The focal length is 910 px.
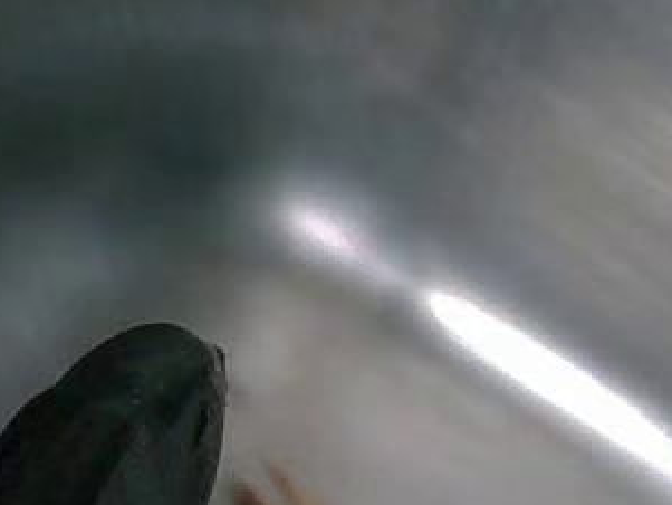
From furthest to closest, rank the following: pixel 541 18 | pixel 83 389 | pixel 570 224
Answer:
pixel 570 224 > pixel 541 18 > pixel 83 389

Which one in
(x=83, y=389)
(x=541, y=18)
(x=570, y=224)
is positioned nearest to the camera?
(x=83, y=389)

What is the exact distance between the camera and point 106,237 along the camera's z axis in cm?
29.4

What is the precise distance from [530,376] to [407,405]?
4.9cm

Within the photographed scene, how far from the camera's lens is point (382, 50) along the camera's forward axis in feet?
0.909

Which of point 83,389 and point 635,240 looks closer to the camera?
point 83,389

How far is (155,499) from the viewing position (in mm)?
78

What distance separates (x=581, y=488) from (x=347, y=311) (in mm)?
106

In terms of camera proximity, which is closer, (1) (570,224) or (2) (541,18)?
(2) (541,18)

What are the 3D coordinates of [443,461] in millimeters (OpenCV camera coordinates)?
(37, 72, 302)

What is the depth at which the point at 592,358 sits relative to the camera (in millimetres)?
319

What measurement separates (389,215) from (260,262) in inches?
1.88

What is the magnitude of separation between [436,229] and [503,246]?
2.5 centimetres

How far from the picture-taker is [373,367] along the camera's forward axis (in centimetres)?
31.3

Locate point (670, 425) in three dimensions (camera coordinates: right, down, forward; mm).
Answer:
(124, 64, 317)

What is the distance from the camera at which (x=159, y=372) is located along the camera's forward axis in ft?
0.280

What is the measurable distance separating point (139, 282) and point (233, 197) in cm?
4.2

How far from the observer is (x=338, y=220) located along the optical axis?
0.319 meters

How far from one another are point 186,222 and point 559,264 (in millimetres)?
127

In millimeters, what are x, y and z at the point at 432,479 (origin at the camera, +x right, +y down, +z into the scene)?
(32, 76, 297)

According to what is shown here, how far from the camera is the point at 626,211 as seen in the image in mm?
283

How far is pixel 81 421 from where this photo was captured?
75 mm
